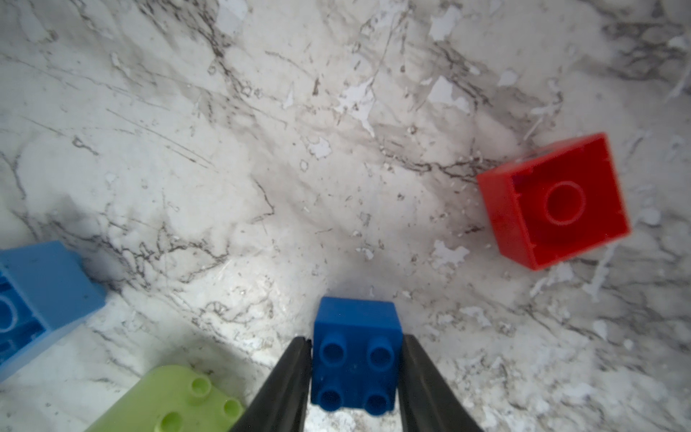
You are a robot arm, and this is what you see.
Question: From the tips of the fingers, how far is it to the blue brick at (358, 335) in centimeters?
Answer: 1.5

